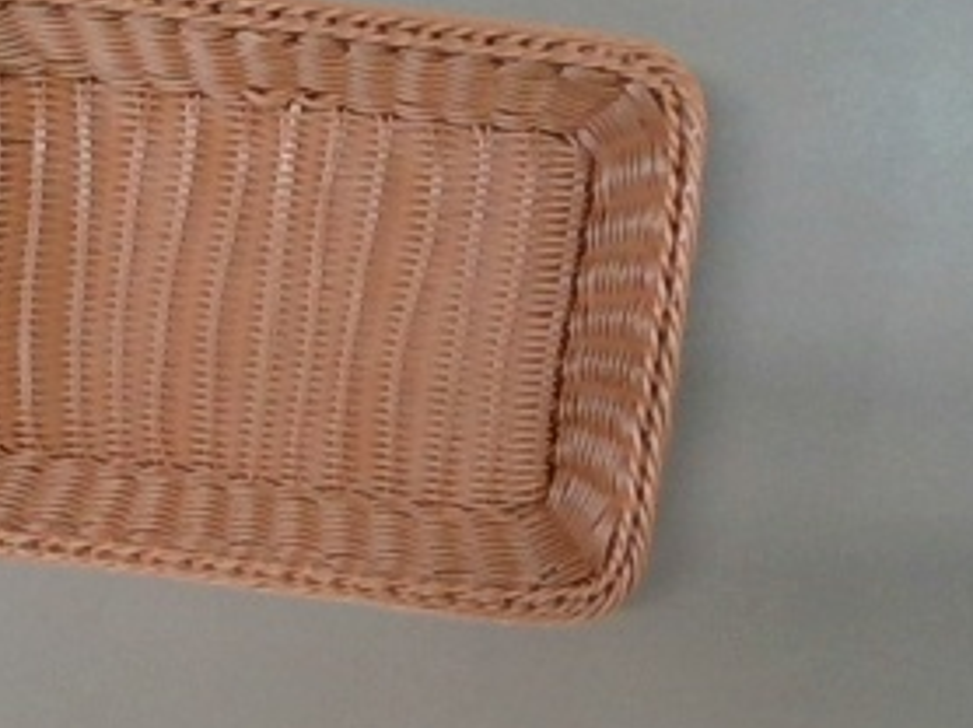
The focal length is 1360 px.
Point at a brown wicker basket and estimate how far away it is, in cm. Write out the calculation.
Position in the image: (257, 288)
Opposite edges: (227, 579), (299, 3)
Apparent span = sqrt((299 - 227)^2 + (579 - 3)^2) = 580 px
Real span ≈ 24.2 cm
Depth = focal length * real span / apparent span = 1360 * 24.2 / 580 = 56.7 cm
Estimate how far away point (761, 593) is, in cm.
64.0
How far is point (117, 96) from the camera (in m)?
0.612
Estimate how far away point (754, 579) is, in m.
0.639
